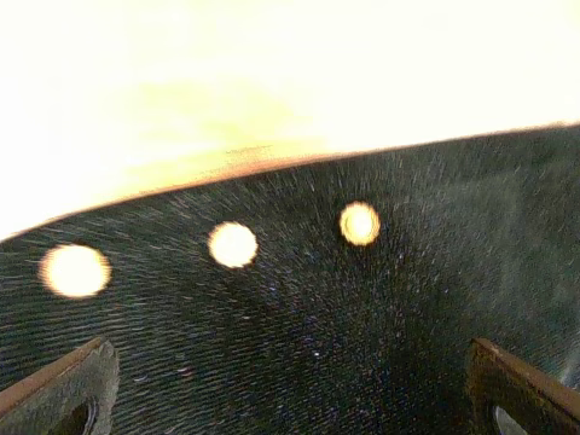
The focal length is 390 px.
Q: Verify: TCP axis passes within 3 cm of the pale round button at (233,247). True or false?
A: false
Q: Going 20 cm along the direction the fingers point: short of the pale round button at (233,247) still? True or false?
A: false
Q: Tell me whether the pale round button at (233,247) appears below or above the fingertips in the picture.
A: above
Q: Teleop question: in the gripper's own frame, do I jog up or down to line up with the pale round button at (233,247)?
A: down
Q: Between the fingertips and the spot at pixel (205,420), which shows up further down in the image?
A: the spot at pixel (205,420)
